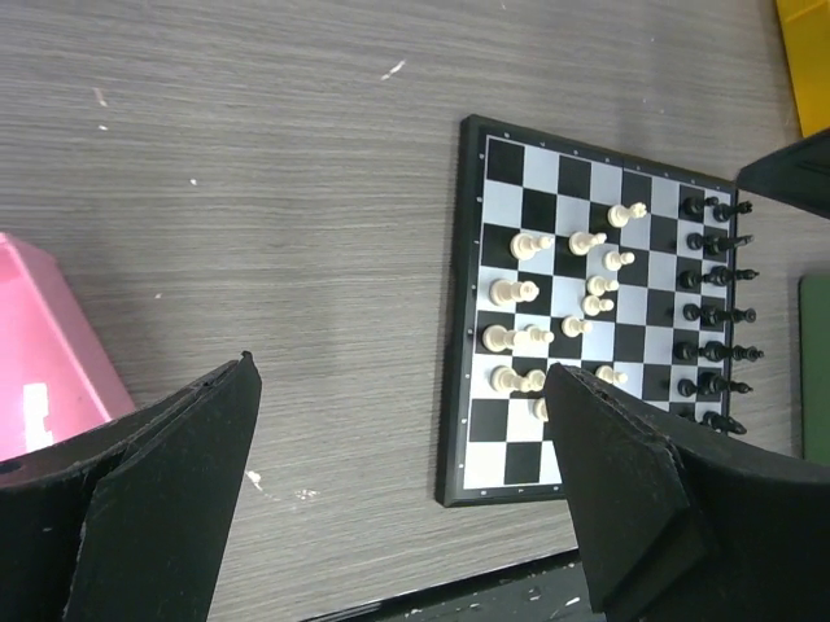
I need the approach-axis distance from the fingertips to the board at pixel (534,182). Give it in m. Around 0.239 m to go.
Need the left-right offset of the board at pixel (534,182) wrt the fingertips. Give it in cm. Probably 9.5 cm right.
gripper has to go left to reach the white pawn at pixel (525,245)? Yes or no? no
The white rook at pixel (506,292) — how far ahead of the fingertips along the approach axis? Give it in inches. The white rook at pixel (506,292) is 6.3 in ahead.
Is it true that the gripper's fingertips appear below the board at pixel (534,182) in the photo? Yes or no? Yes.
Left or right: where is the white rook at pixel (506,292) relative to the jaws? From what I can see, right.
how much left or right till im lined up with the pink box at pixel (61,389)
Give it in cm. Maybe 19.5 cm left.
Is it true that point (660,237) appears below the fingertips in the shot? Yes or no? No.
